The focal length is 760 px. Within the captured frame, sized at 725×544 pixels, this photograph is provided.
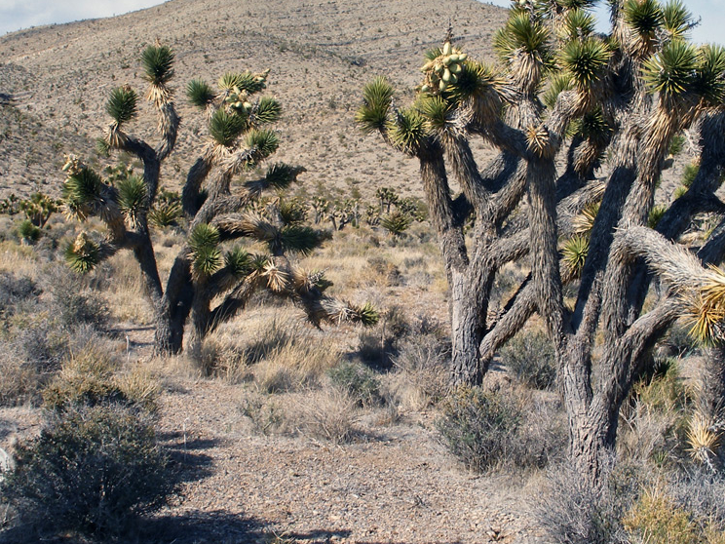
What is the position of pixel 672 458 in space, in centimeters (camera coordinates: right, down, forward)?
(283, 170, 699)

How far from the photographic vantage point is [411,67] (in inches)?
2107

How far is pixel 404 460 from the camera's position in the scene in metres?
7.45

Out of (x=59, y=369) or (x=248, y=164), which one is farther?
(x=248, y=164)

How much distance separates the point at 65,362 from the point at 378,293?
8.08m

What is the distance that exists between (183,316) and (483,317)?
15.3 ft

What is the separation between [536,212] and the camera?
7.43 m

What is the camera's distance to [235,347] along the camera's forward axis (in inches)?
444

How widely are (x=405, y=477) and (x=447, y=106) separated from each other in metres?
3.41

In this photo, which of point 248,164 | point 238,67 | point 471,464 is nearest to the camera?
point 471,464

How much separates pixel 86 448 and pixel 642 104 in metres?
5.47

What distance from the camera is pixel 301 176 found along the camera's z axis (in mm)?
39874

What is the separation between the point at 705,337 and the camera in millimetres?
5551

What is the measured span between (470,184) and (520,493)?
357 cm

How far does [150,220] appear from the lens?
43.8ft

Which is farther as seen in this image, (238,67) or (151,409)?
(238,67)

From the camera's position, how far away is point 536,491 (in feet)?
20.7

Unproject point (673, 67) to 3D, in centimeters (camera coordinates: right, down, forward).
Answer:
(239, -157, 594)

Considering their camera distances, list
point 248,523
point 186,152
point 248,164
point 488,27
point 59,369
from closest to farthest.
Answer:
1. point 248,523
2. point 59,369
3. point 248,164
4. point 186,152
5. point 488,27

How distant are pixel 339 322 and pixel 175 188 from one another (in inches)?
1026

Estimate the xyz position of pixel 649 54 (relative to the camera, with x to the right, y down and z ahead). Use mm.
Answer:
(2507, -1904, 6739)

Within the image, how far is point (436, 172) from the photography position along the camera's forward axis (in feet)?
29.3
